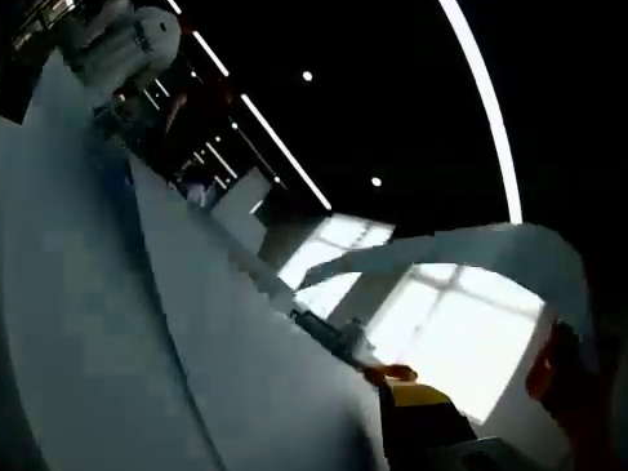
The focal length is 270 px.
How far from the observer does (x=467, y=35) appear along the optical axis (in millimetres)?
1096

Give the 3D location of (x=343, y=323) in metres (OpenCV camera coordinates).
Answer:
(0.357, 1.097, 3.283)

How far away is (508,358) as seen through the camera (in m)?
1.773

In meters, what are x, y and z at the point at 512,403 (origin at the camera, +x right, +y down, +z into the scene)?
(1.582, 1.383, 1.468)

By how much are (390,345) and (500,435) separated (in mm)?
1547

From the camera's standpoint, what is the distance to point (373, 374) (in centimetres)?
157.1

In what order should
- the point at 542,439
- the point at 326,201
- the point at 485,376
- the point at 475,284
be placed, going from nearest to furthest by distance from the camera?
the point at 542,439, the point at 485,376, the point at 475,284, the point at 326,201

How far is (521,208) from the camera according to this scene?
72.72 inches

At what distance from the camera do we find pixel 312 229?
17.406 ft

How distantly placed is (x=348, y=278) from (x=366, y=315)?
760 mm

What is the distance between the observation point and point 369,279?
11.622ft

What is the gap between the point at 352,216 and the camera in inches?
189.83

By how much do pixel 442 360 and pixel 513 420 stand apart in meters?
0.947

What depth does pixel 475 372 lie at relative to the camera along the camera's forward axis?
1.903 meters

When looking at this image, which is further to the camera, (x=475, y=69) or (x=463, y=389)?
(x=463, y=389)

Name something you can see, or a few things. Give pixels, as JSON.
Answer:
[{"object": "curled white sheet", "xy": [486, 253]}]

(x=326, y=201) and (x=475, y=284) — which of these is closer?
(x=475, y=284)

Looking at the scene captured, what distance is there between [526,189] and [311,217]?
166.95 inches
